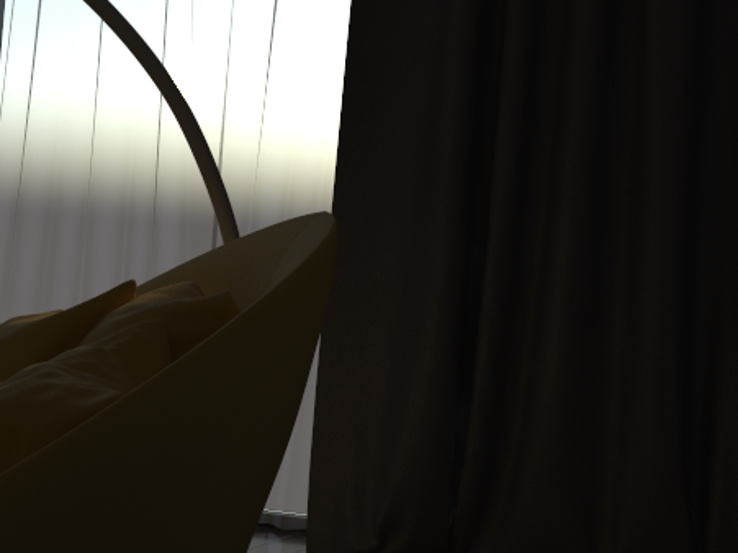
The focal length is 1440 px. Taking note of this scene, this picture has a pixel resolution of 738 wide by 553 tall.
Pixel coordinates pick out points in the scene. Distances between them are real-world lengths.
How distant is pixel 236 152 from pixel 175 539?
2.72 metres

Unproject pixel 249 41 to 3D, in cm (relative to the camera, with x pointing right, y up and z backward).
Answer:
(-39, 77, -479)

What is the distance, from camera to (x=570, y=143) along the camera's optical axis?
404 centimetres

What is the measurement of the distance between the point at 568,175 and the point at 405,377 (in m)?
0.75

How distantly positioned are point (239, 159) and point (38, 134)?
0.73m

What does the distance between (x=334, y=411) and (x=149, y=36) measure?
149cm

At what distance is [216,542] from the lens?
7.61ft

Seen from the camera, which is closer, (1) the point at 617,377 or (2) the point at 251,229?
(1) the point at 617,377

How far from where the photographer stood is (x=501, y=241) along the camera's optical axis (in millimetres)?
4114

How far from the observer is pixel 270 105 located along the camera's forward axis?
4.70m

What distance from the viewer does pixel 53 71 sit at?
5043 mm

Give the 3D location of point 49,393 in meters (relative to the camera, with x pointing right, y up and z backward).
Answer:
(-0.47, -0.17, -2.20)

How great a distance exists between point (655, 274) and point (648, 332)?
0.55ft

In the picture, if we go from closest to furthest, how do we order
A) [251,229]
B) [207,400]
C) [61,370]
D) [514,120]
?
[207,400] → [61,370] → [514,120] → [251,229]

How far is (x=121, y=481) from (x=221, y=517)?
26cm

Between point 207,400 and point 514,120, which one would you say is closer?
point 207,400

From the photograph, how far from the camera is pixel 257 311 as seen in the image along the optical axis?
2.24 metres

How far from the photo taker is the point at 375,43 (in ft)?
14.0

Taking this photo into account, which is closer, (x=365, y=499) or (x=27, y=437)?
(x=27, y=437)

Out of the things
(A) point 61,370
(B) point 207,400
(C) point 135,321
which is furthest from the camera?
(C) point 135,321

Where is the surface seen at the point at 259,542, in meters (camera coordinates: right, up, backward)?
(-0.33, -0.82, -4.57)

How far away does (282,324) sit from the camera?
2300 mm

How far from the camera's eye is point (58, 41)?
16.5 feet
